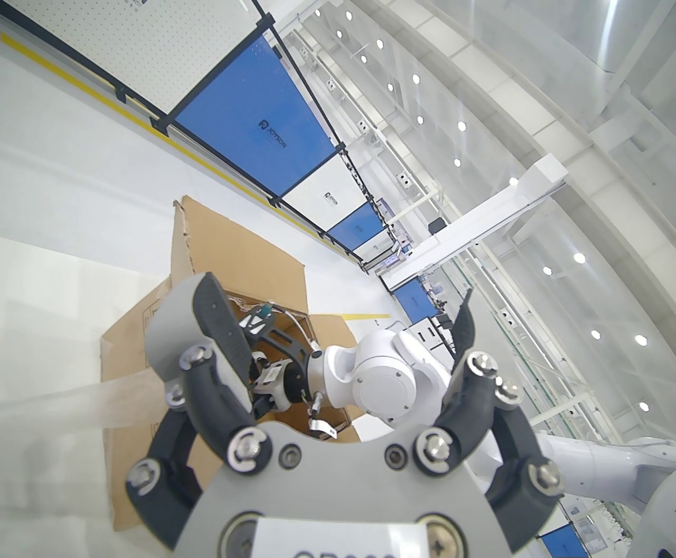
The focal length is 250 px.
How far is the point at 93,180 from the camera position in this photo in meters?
1.16

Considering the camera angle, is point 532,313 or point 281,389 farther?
point 532,313

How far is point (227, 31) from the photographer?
1.64 metres

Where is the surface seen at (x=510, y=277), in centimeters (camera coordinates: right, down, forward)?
(433.5, -4.7, 643.0)

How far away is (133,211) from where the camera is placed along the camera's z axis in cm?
127.4

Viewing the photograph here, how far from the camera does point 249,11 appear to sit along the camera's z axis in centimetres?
159.8

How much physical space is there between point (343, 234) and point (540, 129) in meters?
4.25

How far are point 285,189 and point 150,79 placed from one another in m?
1.58

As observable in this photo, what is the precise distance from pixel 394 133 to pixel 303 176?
17.461ft

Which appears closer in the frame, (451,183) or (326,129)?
(326,129)

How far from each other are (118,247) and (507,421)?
1.47m

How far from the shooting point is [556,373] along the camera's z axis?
225.35 inches

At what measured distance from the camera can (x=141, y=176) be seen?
147.2 cm

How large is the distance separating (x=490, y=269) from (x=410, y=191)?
3.04m

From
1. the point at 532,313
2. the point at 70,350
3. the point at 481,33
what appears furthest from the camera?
the point at 532,313

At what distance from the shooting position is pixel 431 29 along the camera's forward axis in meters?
5.14

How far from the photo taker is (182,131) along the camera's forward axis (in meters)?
2.02

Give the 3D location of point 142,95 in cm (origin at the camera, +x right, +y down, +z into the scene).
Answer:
(-146.1, -133.8, 171.7)

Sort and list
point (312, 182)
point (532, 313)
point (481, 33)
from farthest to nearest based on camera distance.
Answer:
point (532, 313)
point (481, 33)
point (312, 182)

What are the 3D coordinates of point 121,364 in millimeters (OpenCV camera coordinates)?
(-269, 103, 293)

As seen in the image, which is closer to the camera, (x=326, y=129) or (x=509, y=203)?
(x=326, y=129)

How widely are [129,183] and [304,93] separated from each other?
1.78m

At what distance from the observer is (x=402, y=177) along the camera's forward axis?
697.5cm
